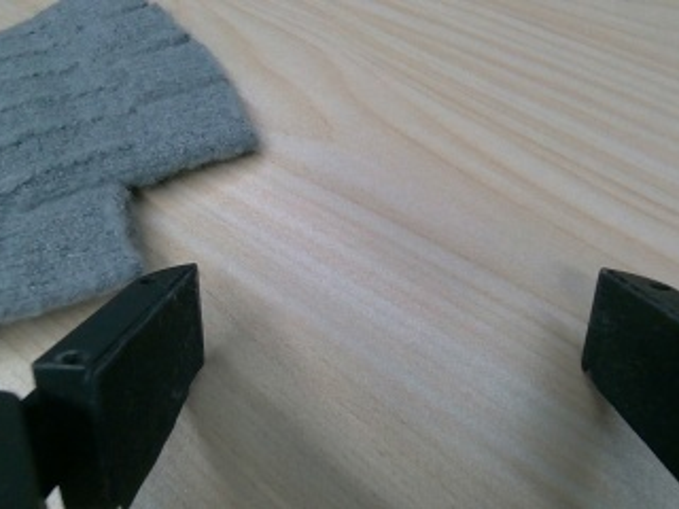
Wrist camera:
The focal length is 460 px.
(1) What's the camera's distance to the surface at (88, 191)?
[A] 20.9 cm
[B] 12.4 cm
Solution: [B] 12.4 cm
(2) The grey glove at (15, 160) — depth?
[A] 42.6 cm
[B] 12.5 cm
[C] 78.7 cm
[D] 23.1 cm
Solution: [B] 12.5 cm
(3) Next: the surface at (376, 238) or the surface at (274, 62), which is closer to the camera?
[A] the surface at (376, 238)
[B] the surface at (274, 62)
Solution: [A] the surface at (376, 238)
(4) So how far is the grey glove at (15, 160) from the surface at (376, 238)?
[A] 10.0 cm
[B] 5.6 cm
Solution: [A] 10.0 cm
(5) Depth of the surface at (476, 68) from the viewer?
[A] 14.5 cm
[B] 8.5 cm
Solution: [A] 14.5 cm
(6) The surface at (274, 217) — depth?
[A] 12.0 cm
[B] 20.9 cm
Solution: [A] 12.0 cm
